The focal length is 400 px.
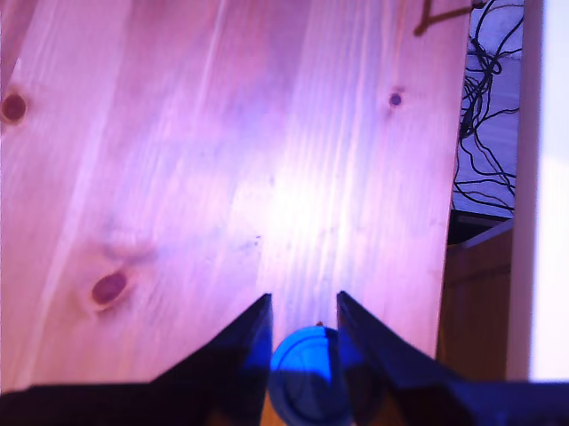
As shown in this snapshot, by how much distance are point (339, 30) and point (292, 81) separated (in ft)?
0.154

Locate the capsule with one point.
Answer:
[307, 374]

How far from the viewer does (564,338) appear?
225 millimetres

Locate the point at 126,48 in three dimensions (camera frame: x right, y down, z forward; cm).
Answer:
(-9.8, -10.3, 25.4)

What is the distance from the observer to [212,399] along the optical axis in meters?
0.074

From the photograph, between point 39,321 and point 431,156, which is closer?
point 39,321

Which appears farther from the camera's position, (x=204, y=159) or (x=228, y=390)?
(x=204, y=159)

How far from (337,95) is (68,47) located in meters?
0.170

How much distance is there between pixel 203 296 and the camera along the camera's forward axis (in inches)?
9.46

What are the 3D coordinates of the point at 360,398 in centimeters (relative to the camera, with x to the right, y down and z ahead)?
(1.9, 4.6, 10.1)

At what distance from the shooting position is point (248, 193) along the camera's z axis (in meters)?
0.248

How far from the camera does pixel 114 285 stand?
0.237 metres

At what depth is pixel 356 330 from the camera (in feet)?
0.336

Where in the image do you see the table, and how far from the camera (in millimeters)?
(223, 160), 250 millimeters

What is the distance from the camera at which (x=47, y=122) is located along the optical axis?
0.245 metres

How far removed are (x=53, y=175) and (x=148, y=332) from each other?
0.356 ft

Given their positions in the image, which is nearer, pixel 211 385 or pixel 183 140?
pixel 211 385

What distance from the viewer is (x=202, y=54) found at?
25.8 cm

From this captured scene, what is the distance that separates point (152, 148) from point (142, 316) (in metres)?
0.101
